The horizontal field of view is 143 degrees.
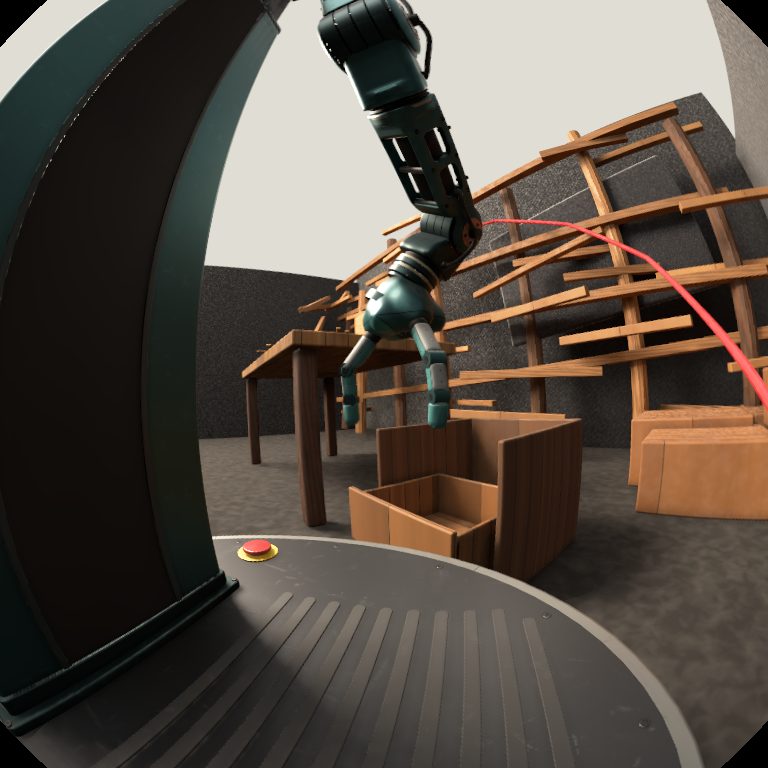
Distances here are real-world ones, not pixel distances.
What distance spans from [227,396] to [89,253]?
3.75 m

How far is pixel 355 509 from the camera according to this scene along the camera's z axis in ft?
2.27

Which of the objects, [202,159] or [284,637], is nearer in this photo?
[284,637]

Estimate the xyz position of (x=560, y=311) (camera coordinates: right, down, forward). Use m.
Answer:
(1.087, -0.446, 1.646)

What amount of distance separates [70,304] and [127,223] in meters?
0.07

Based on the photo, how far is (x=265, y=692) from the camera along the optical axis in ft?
0.34

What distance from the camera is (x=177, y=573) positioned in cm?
16.6

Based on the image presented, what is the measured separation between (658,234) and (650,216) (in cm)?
10.6

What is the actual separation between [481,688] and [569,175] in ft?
9.20

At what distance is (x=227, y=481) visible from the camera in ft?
4.76

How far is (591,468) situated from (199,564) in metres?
1.67

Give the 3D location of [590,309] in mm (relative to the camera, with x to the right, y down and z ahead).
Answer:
(1199, -433, 1474)

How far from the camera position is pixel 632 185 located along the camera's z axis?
1.10 metres

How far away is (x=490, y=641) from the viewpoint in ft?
0.49

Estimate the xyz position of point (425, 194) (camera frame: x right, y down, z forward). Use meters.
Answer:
(0.047, -0.216, 0.304)

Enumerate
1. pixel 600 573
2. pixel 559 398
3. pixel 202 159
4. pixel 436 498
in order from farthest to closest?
1. pixel 559 398
2. pixel 436 498
3. pixel 600 573
4. pixel 202 159

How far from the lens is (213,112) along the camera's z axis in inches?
7.56

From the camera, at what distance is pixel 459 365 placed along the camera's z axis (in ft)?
9.45

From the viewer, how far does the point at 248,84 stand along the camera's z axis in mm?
230

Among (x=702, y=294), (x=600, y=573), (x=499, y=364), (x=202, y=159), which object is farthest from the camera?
(x=499, y=364)

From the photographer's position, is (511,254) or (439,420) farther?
(511,254)

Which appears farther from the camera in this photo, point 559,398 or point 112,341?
point 559,398

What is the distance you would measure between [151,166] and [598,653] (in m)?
0.46
